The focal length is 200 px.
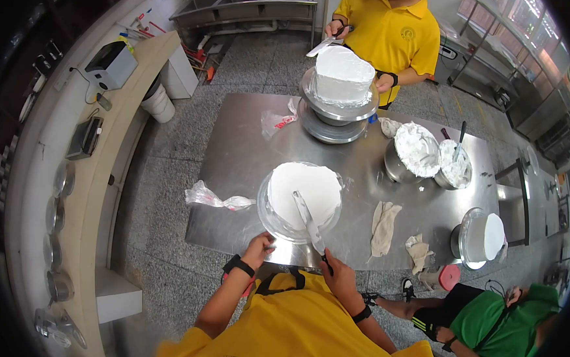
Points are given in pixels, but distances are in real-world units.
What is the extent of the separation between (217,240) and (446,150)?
1087 millimetres

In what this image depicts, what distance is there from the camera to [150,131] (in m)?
1.74

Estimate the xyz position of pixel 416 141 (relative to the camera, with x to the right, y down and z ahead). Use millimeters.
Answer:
(554, -151, 703)

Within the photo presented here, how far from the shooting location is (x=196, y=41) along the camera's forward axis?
202.0 centimetres

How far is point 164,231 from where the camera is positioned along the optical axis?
1479 mm

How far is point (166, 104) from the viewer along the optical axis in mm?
1691

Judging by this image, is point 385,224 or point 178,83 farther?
point 178,83

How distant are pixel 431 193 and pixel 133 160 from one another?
8.145 ft

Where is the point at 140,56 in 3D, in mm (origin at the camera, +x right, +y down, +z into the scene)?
(-1249, -1023, 1138)

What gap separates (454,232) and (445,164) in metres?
0.34

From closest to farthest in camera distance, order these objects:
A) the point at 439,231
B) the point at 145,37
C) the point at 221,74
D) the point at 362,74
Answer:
the point at 362,74
the point at 439,231
the point at 145,37
the point at 221,74

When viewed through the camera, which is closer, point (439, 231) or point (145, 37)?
point (439, 231)

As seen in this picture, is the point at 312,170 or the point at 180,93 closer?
the point at 312,170

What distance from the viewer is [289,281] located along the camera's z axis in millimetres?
568

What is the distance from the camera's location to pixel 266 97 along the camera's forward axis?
94.1cm

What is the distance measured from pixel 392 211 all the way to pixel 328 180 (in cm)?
36.5

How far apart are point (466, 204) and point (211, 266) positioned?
1.78 meters

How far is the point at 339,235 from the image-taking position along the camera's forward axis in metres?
0.74

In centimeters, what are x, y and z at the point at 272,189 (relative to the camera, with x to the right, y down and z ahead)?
(-3.6, 3.2, 59.2)

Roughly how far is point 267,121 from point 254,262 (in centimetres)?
57.3

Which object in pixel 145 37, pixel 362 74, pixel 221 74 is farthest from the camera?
pixel 221 74

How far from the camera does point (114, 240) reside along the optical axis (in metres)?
1.40

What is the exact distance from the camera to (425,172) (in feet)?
1.94
